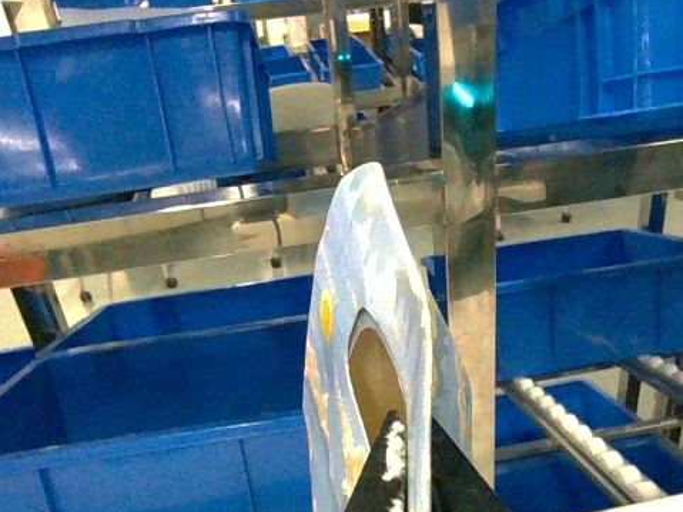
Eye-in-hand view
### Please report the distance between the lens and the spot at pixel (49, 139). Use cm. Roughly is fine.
63 cm

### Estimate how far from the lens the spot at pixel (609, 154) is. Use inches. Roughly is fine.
15 in

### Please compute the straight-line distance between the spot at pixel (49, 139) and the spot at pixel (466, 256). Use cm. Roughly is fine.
48 cm

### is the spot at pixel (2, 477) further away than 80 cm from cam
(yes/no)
no

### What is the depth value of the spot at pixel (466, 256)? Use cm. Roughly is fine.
40 cm

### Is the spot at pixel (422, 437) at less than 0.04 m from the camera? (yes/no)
no

